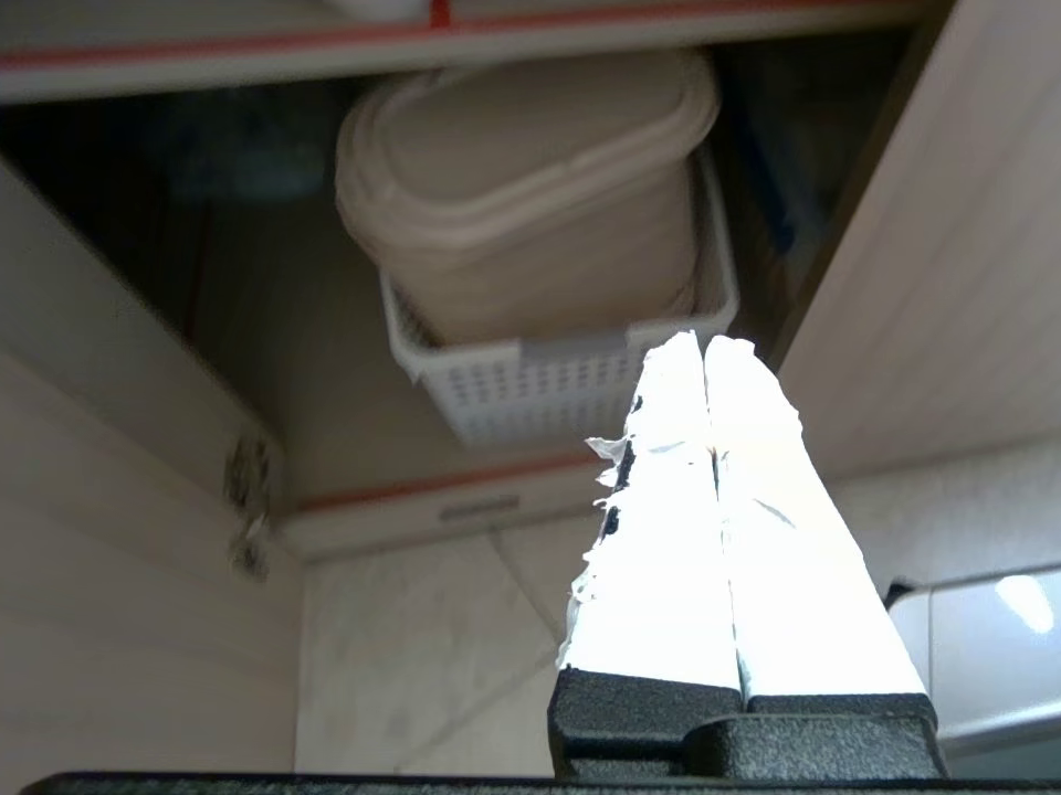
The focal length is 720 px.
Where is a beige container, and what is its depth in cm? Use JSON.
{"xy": [515, 205], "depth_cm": 43.3}
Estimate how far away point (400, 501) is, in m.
0.635
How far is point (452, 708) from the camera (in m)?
0.675
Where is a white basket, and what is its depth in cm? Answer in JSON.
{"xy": [521, 390], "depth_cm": 59.7}
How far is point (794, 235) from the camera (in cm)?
59.5
